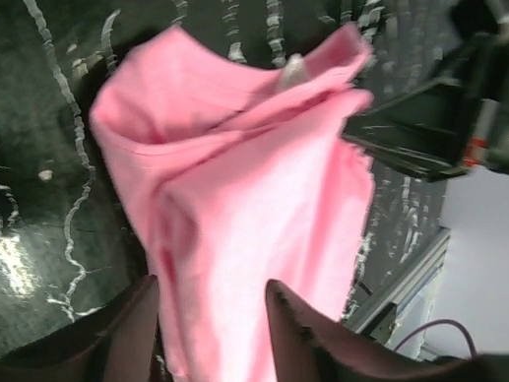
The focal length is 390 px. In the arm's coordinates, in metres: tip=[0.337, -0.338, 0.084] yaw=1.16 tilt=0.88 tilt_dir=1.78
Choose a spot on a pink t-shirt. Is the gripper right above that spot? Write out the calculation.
Pink t-shirt: at (245, 207)
Going straight down, the gripper lands at: (114, 236)
Gap right in the image ~ 0.044 m
Gap up in the image ~ 0.019 m
Image right, in the arm's axes = (cos(yaw), sin(yaw)) = (cos(1.16), sin(1.16)) = (0.399, 0.917)
Image up, in the arm's axes = (-sin(yaw), cos(yaw)) = (-0.917, 0.399)
Move = gap right * image right + gap up * image up = 0.044 * (0.399, 0.917) + 0.019 * (-0.917, 0.399) = (0.000, 0.048) m
New position = tip + move = (0.337, -0.338) + (0.000, 0.048) = (0.337, -0.290) m
Distance to move = sqrt(0.000**2 + 0.048**2) = 0.048 m
Lined up (within 0.02 m)? 0.048 >= 0.02, so no
